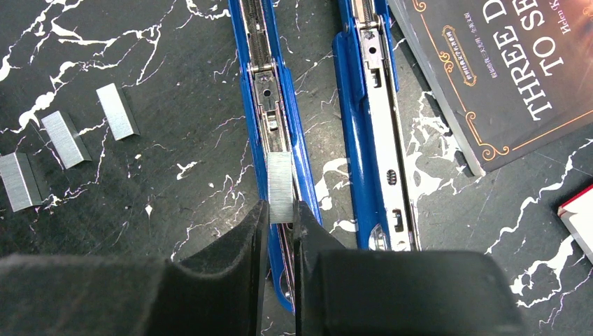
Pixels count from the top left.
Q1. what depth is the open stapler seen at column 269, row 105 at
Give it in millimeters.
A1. The open stapler seen at column 269, row 105 is at a depth of 166 millimeters.

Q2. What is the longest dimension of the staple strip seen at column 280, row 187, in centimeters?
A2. The length of the staple strip seen at column 280, row 187 is about 3.5 centimeters.

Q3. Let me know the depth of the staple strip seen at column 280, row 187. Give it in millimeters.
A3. The depth of the staple strip seen at column 280, row 187 is 152 millimeters.

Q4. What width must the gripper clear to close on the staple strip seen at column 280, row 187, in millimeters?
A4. Width-wise, the staple strip seen at column 280, row 187 comes in at 13 millimeters.

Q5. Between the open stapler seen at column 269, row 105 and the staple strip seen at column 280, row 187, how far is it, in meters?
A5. In the real scene, the staple strip seen at column 280, row 187 and the open stapler seen at column 269, row 105 are separated by 0.047 meters, point to point.

